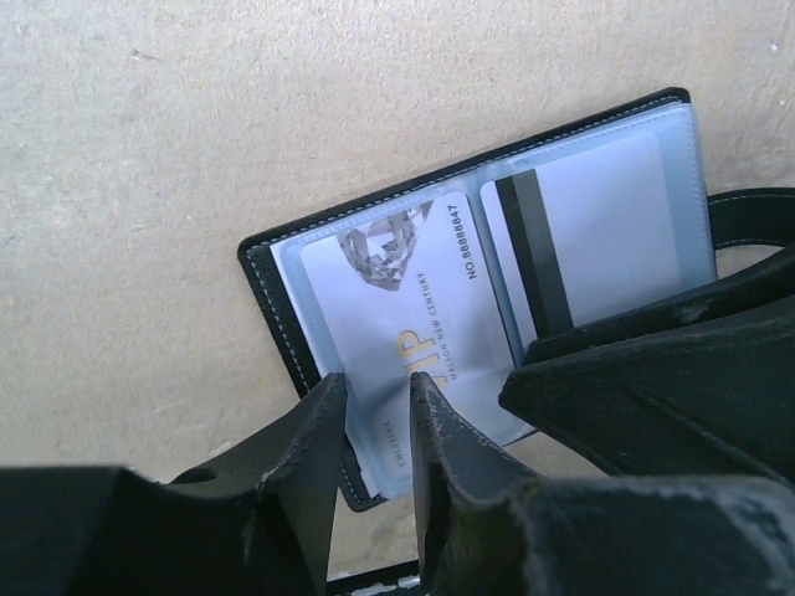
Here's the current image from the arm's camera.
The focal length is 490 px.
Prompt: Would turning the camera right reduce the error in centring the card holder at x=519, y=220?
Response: yes

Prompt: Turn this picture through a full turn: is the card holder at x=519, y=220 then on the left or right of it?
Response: right

